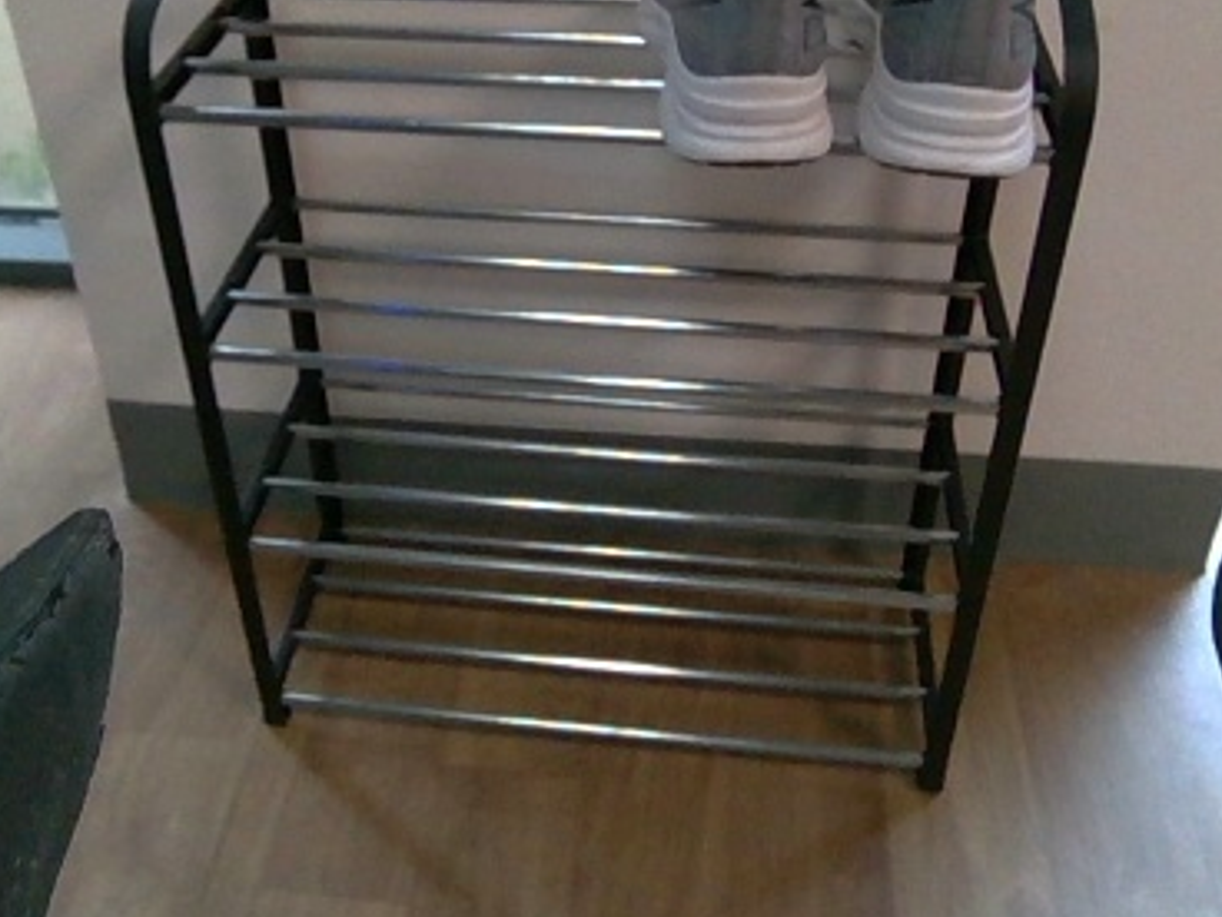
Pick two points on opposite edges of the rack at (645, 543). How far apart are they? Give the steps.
Physical size ≈ 49.4 cm
Opposite edges: (182, 340), (1038, 365)
Size in the image = √((1038 − 182)² + (365 − 340)²) = 856 px
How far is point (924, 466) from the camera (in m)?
0.998
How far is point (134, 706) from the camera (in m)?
0.935
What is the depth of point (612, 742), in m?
0.909
